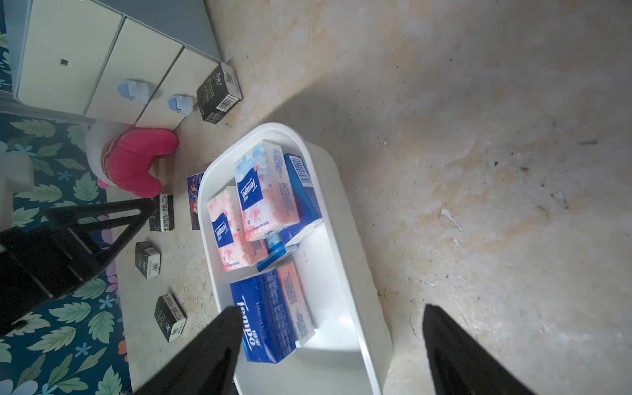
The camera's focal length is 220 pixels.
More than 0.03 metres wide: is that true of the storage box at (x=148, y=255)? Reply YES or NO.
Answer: YES
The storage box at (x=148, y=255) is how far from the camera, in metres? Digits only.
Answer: 0.43
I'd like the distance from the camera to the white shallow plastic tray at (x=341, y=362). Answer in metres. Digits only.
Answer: 0.23
